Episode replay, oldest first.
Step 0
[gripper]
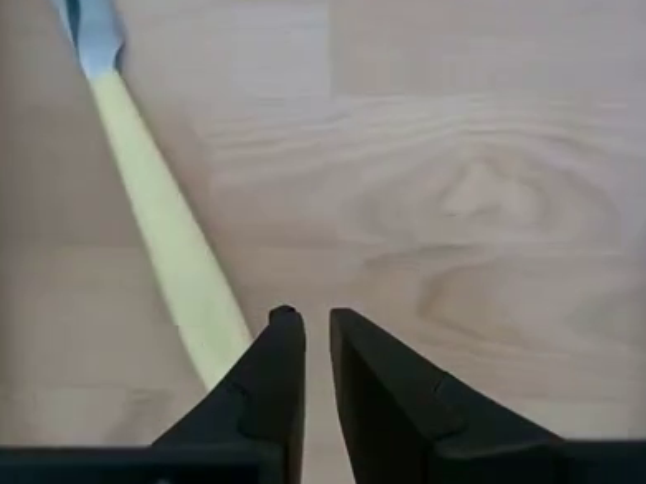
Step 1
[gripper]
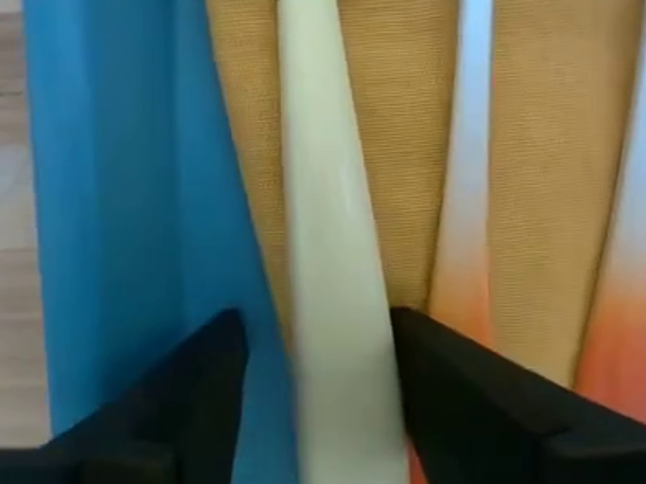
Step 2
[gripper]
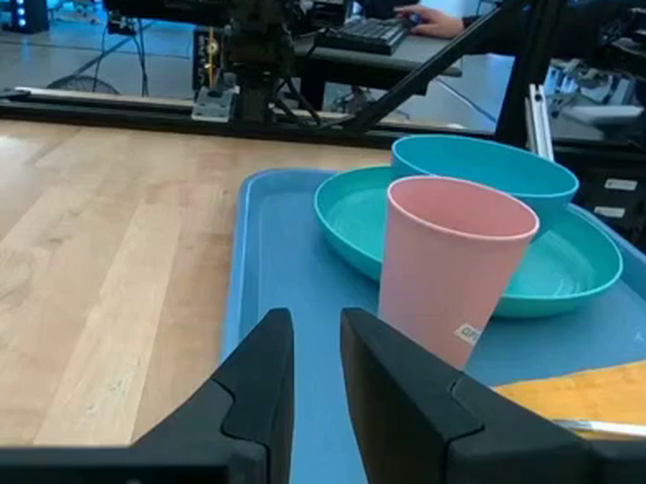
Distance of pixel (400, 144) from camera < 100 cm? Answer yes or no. Yes
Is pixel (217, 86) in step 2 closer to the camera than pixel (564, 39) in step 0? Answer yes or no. No
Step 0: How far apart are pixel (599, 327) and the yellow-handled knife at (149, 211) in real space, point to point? About 14.8 cm
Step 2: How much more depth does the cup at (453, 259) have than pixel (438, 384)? About 21.3 cm
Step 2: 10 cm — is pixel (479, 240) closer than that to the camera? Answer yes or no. No
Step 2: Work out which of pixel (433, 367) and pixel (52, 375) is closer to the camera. Pixel (433, 367)
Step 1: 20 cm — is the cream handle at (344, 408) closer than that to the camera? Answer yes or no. Yes
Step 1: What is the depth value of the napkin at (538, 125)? About 9.8 cm
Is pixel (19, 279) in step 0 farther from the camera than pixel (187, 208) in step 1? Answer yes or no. Yes
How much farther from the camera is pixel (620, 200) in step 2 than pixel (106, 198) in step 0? 67.2 cm
